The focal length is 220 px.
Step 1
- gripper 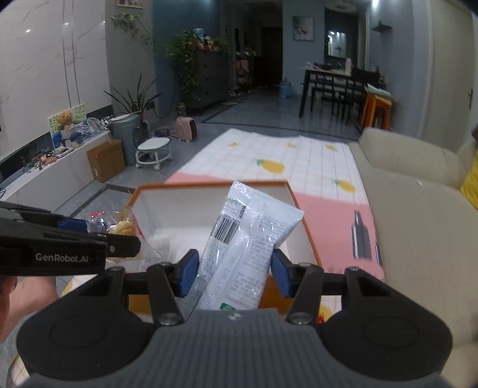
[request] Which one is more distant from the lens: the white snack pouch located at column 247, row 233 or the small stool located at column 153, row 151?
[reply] The small stool, by depth.
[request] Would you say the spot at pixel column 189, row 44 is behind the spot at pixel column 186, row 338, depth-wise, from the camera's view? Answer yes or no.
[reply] Yes
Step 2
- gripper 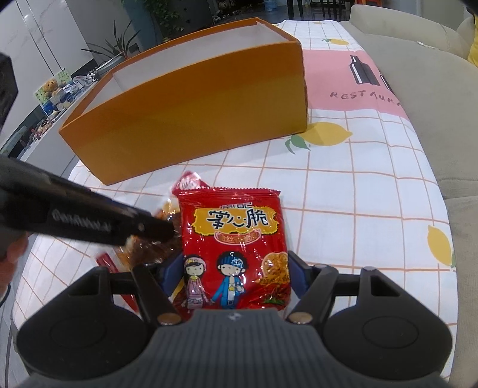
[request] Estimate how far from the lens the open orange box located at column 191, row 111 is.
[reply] Estimated at 0.22 metres.
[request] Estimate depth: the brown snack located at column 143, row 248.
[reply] 0.18 metres, roughly.
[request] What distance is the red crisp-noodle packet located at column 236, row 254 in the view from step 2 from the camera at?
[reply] Roughly 0.13 metres from the viewpoint.
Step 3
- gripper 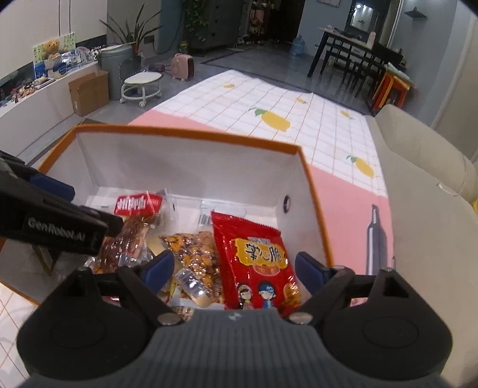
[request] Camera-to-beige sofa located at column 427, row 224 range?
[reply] Looks like 0.37 metres.
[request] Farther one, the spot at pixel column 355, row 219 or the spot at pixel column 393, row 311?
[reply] The spot at pixel column 355, row 219 is the farther one.
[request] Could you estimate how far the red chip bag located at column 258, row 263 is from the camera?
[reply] 0.19 metres.
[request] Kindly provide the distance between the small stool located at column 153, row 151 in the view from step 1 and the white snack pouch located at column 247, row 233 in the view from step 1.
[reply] Roughly 1.54 metres in a straight line.
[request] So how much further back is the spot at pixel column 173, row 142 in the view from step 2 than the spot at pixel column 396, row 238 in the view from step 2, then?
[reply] By about 0.09 metres.
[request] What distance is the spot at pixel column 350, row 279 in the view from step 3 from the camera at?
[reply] Its depth is about 0.08 metres.
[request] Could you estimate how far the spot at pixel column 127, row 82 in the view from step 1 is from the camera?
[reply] Roughly 1.84 metres.
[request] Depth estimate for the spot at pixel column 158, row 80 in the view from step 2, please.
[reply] Estimated at 0.18 metres.
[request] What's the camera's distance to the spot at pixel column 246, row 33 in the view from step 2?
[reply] 0.31 metres, roughly.
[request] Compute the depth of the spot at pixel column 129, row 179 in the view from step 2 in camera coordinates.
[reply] Depth: 0.28 metres.
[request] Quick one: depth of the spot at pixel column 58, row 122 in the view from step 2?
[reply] Its depth is about 1.13 metres.
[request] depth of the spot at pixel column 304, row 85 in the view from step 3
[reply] Approximately 2.19 metres.
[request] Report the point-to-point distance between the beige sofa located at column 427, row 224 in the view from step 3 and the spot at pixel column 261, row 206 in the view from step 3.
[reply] That's roughly 0.41 metres.
